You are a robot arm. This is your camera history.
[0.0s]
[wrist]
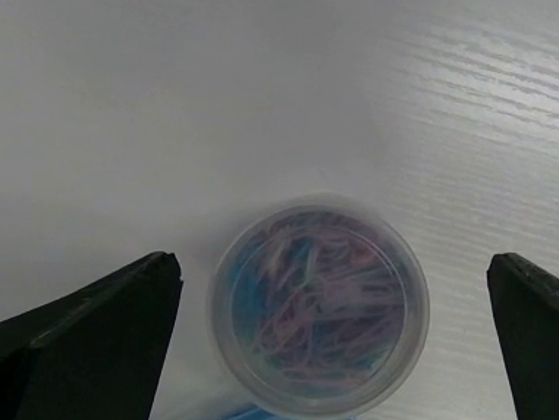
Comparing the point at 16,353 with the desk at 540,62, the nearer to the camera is the point at 16,353.
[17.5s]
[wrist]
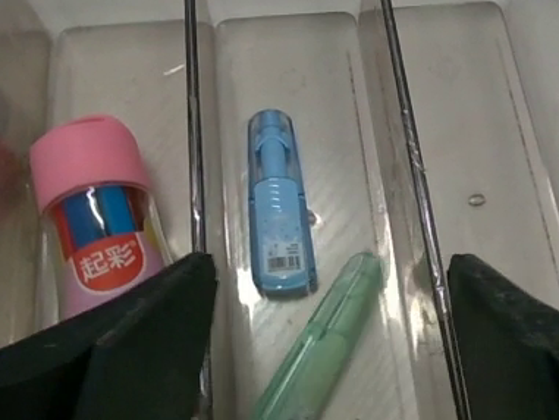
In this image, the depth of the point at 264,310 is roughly twenty-five centimetres.
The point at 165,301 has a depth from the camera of twelve centimetres.
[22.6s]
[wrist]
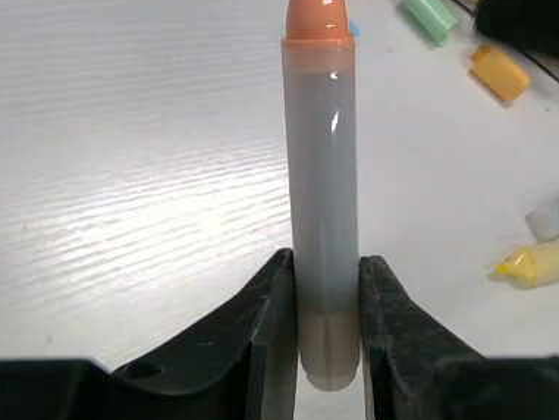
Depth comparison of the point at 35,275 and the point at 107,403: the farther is the point at 35,275.
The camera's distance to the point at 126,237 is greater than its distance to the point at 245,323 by eighteen centimetres.
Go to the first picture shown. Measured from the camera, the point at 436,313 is twenty centimetres away.
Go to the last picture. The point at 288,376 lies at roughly eight centimetres from the camera.
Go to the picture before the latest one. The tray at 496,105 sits twenty-seven centimetres from the camera.
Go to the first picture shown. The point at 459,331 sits twenty centimetres from the camera.
